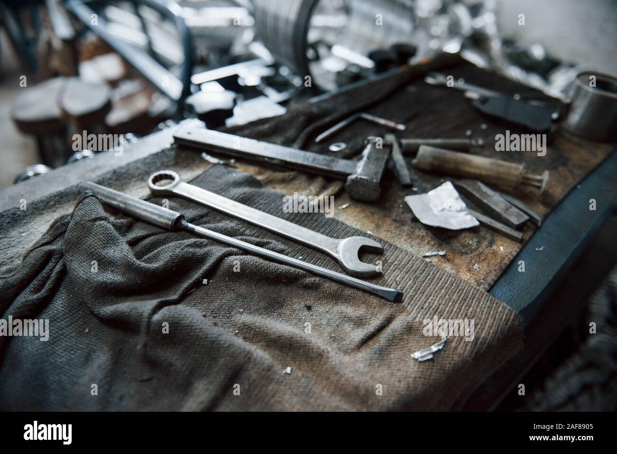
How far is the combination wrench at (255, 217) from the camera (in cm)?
44.8
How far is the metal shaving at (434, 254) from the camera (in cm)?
45.3
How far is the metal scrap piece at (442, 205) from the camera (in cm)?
49.2
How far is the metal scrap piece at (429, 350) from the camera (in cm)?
36.7
